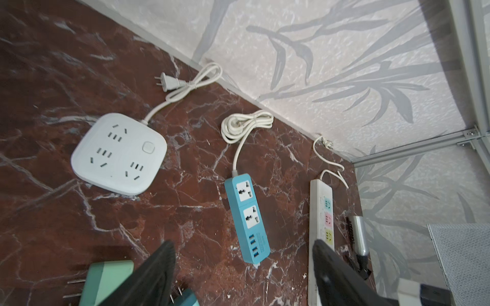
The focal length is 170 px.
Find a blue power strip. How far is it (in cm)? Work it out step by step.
Pixel: (244, 205)
Edges: (234, 223), (261, 216)
Span in pixels = √((261 - 234)² + (223 - 216)²) = 28 px
Real span ≈ 5.6 cm
Distance = focal length × real span / span in pixels = 170 × 5.6 / 28 = 34.0 cm
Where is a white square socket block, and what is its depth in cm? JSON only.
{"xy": [118, 155], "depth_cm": 24.2}
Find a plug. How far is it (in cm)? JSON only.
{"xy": [169, 83], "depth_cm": 33.7}
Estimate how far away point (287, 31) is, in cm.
35.8
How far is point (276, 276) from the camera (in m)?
0.378
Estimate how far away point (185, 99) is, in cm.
36.7
